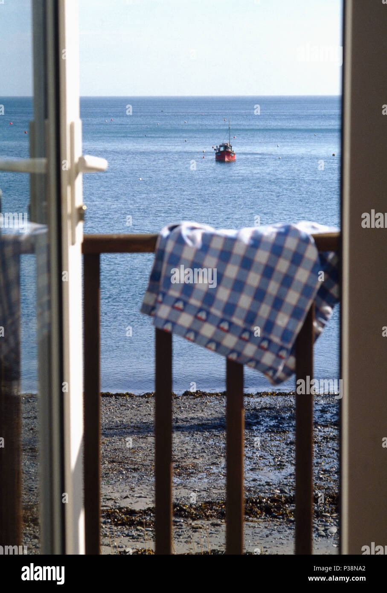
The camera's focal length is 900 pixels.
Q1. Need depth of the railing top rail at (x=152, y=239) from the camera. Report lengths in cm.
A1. 306.9 centimetres

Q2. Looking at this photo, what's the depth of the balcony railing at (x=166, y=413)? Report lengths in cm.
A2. 318.1 centimetres

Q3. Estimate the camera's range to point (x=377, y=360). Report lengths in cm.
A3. 291.5 centimetres

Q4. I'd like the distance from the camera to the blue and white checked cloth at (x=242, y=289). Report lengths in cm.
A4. 304.2 centimetres

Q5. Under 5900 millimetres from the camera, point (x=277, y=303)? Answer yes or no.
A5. yes

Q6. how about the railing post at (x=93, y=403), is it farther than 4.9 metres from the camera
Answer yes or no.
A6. no

